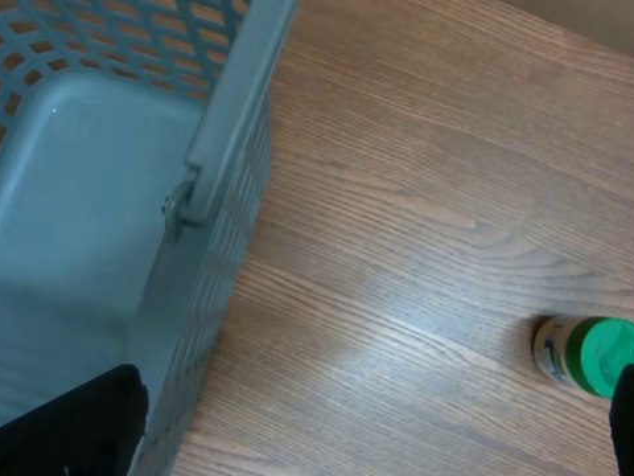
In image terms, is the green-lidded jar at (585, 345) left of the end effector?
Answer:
no
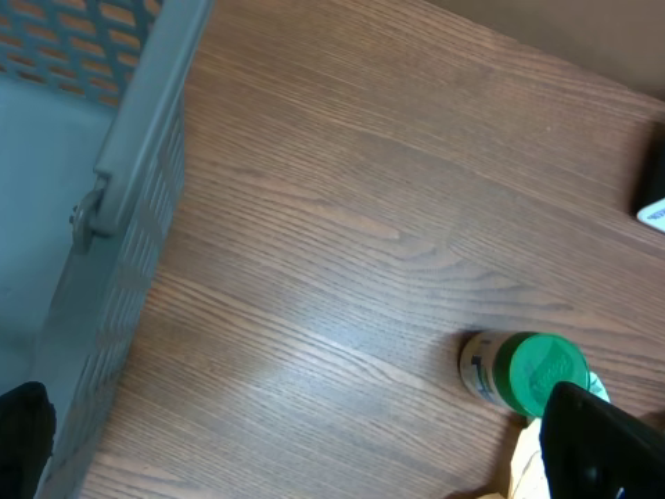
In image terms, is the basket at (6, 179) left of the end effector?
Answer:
yes
